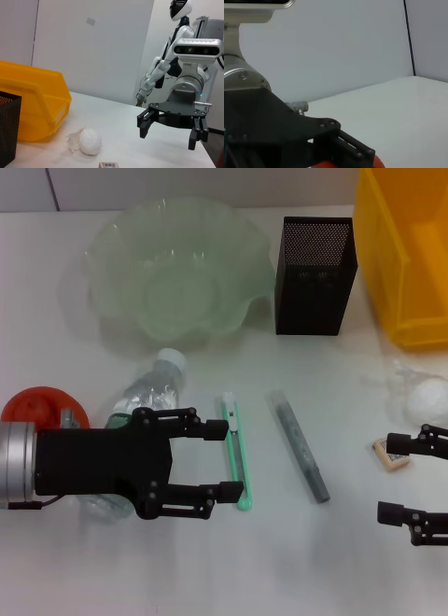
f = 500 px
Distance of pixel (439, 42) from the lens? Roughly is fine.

Approximately 0.91 m.

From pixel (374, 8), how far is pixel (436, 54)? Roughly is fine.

Approximately 0.15 m.

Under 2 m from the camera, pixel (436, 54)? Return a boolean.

True

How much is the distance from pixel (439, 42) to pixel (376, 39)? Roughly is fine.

Approximately 0.13 m.

